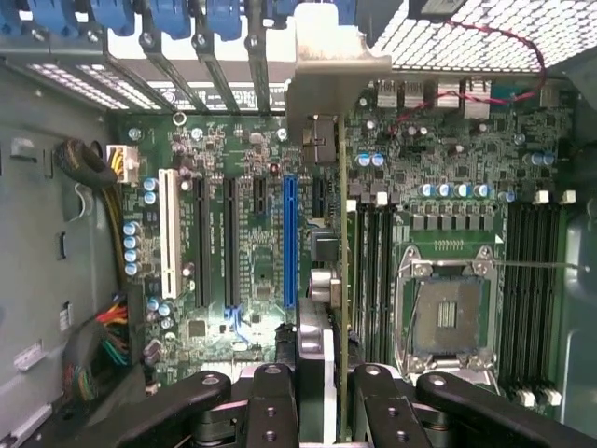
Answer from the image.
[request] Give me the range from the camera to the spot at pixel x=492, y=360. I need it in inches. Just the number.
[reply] 10.8
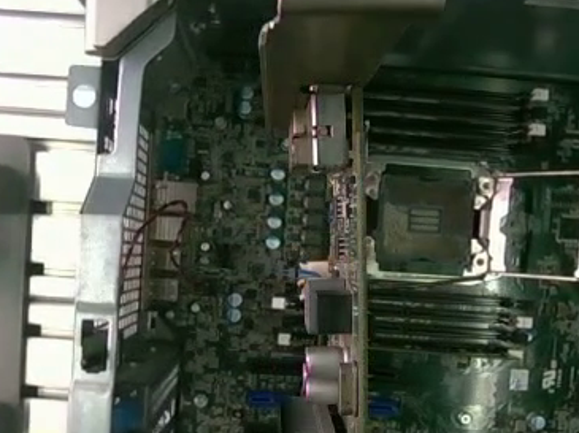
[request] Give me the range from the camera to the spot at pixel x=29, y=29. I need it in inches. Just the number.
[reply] 16.0
